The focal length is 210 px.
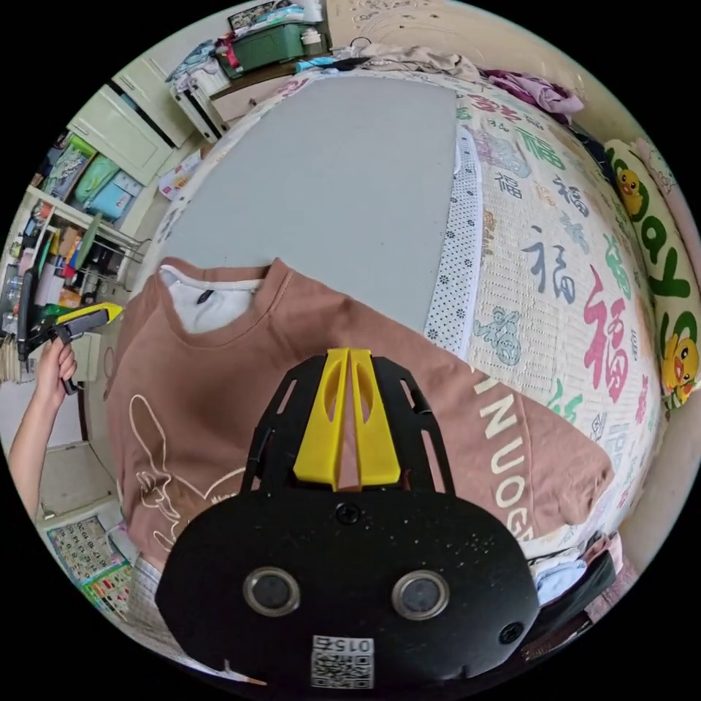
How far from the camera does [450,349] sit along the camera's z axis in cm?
22.5

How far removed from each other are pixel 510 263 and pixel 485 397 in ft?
0.61

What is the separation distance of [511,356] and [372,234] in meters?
0.24

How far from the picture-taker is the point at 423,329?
23.3 centimetres

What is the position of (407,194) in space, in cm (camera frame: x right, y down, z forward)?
(8.0, -24.2, 24.7)

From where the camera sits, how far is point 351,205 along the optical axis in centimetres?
25.5

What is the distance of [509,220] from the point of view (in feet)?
0.74

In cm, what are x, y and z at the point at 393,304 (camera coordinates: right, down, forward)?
(4.7, -6.4, 23.9)

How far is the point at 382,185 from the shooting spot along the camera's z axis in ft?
0.82

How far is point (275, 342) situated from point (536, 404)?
1.107ft

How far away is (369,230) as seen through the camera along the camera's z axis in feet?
0.82

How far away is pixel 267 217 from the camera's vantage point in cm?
26.8

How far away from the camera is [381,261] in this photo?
245 mm

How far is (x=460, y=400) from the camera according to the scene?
21.5cm

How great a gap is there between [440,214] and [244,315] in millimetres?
304

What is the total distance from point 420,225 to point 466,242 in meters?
0.07

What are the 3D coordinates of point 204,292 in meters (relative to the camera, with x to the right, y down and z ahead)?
(-0.222, -0.097, 0.254)

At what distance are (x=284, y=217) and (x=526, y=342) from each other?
38.4 centimetres
